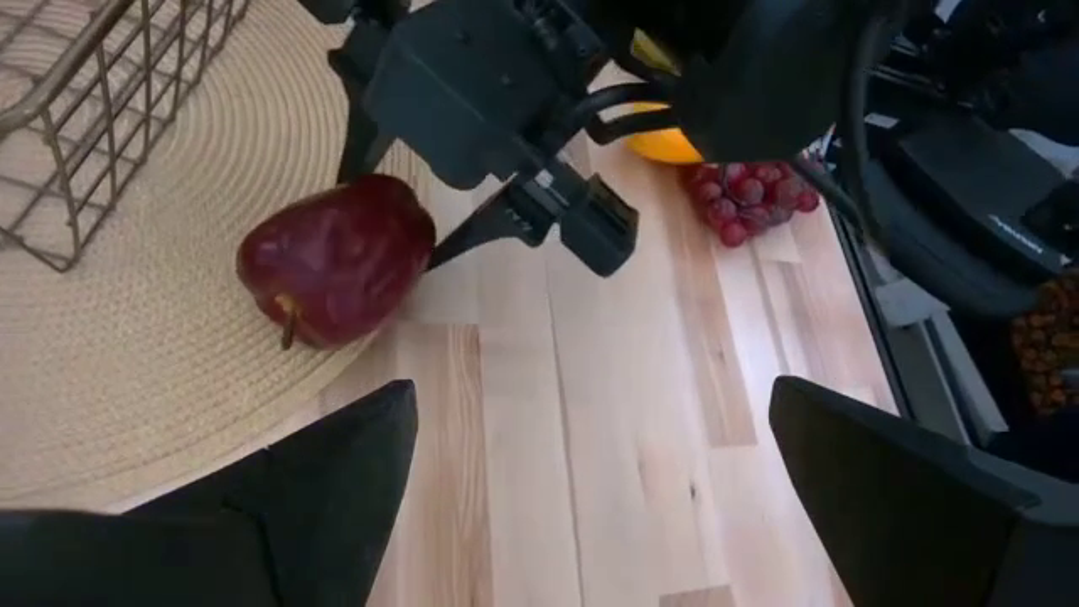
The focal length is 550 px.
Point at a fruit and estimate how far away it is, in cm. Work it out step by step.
Position in the image: (331, 260)
Endpoints: (263, 311), (422, 209)
Size in pixels = sqrt((422 - 263)**2 + (311 - 209)**2) = 189 px
True size ~ 8.1 cm
Depth = focal length * true size / size in pixels = 550 * 8.1 / 189 = 23.6 cm
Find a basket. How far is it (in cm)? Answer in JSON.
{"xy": [61, 142], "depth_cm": 25.5}
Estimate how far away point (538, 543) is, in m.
0.266
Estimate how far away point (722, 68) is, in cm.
14.8
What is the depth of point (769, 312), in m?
0.394
